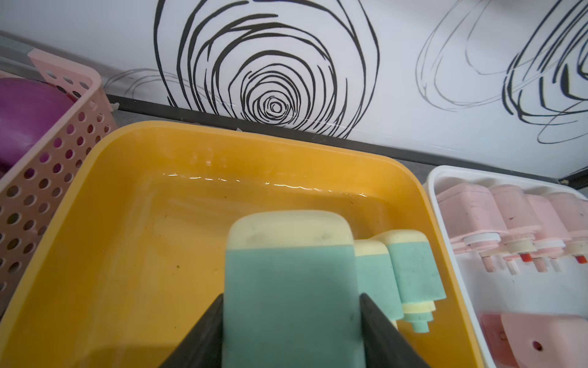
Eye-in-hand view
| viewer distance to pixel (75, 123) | 7.1 inches |
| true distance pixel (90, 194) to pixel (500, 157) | 27.1 inches |
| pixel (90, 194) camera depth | 6.6 inches |
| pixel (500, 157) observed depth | 17.7 inches |
